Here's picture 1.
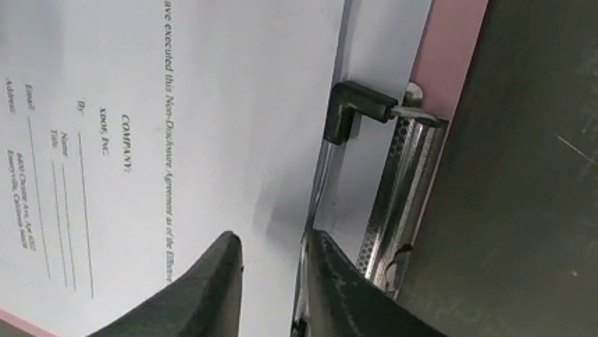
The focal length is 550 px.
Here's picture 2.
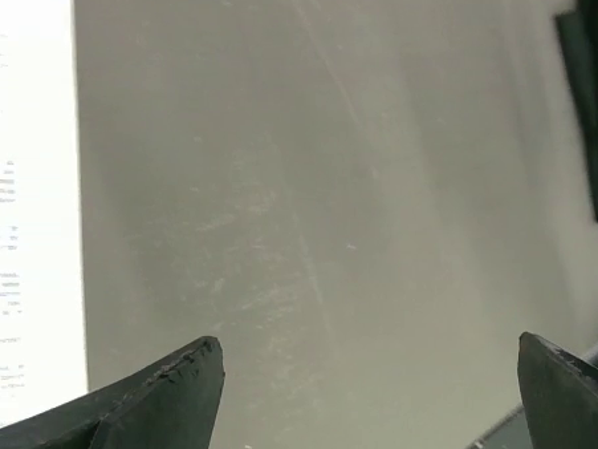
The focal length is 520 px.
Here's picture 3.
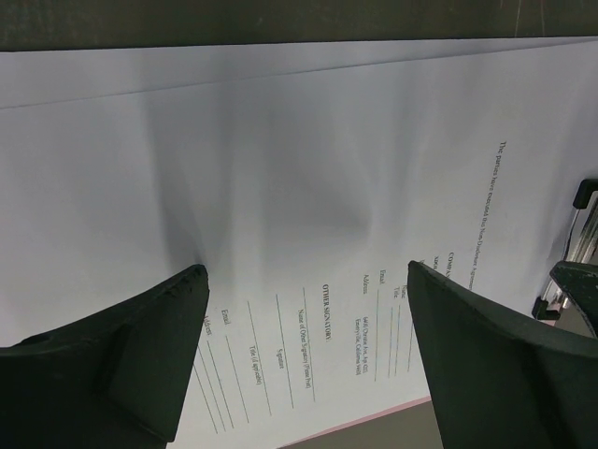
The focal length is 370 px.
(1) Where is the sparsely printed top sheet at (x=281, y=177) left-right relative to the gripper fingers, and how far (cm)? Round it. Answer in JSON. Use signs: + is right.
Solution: {"right_cm": -1}
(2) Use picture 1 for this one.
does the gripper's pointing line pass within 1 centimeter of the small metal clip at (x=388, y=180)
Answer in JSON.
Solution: {"value": false}
